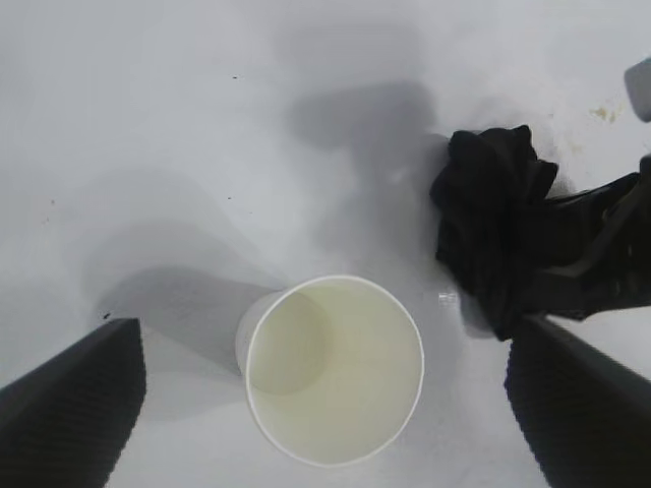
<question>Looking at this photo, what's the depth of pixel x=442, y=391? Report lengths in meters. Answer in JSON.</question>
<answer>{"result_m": 0.286}</answer>
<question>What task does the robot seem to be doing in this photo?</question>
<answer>It seems to be reaching down to pick up the cup, though the photo alone can't confirm it.</answer>
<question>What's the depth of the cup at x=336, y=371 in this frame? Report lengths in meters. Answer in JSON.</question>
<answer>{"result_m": 0.257}</answer>
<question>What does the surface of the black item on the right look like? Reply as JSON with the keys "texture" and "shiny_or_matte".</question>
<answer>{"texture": "crumpled", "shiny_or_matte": "matte"}</answer>
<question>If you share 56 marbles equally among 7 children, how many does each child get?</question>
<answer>Each child gets 8 marbles.</answer>
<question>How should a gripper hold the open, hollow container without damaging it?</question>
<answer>Gently, without squeezing hard</answer>
